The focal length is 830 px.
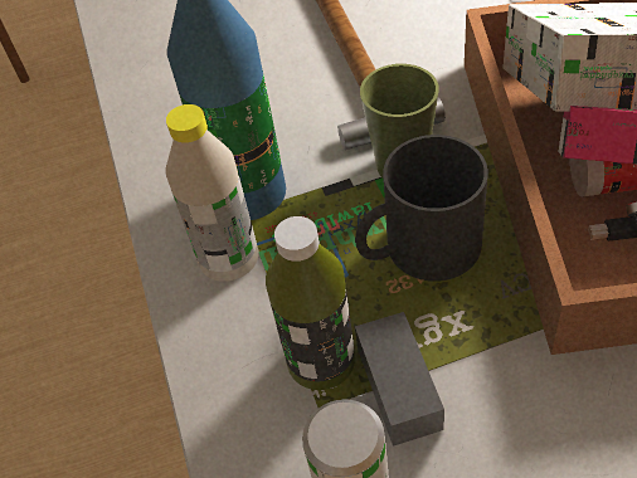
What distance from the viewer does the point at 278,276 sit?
0.60m

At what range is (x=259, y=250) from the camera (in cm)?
79.7

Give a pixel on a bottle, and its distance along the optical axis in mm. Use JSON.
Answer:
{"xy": [310, 307], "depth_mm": 601}

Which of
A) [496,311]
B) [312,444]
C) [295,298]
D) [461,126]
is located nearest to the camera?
[312,444]

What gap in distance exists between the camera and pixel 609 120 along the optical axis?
711mm

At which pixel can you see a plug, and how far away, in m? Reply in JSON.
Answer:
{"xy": [614, 229], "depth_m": 0.749}

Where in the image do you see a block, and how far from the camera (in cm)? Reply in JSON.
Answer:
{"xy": [399, 379], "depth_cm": 65.4}

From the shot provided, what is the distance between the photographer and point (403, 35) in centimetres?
97.7

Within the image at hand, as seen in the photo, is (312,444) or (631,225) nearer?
(312,444)

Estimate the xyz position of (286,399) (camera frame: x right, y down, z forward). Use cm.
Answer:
(-2.7, 13.5, 69.7)

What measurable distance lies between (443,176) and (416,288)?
0.353 ft

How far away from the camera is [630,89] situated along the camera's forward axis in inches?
28.24

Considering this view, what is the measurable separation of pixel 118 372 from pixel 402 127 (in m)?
1.21

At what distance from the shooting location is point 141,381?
69.65 inches

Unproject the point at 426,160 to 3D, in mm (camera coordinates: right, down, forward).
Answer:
(98, -71, 752)

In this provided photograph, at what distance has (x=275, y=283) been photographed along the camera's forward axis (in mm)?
605

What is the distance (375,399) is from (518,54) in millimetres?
369

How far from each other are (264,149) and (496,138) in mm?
227

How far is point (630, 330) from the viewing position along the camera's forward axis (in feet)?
2.22

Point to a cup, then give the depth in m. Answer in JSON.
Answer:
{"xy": [398, 98], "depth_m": 0.814}
